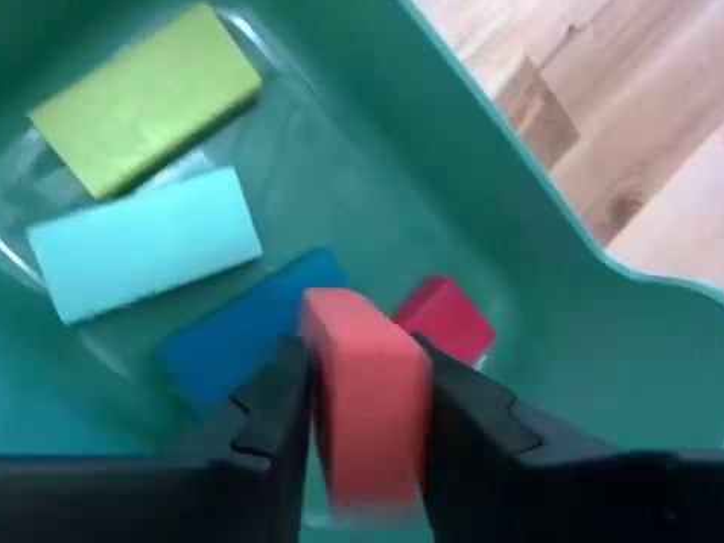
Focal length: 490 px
- If this photo were placed immediately to the left of another photo, would the blue block at column 228, row 338 be closer to the join than to this photo's outer edge?
- No.
- Would a small move of the gripper to the camera's right take it farther from the light teal bar at column 143, row 260?
- Yes.
- Would turning the camera right reduce the error in centring the light teal bar at column 143, row 260?
- No.
- If I tell someone standing where the camera is to look right of the yellow-green bar at column 145, row 99 to find the small red block at column 444, row 318, is that correct advice?
- Yes.
- In a depth map where nearer surfaces are rendered brighter, which of the salmon-red block at column 364, row 394 or the light teal bar at column 143, row 260 would appear darker?
- The light teal bar.
- Would the claim 'the small red block at column 444, row 318 sits to the left of the yellow-green bar at column 145, row 99 from the camera's view' be accurate?
- No.
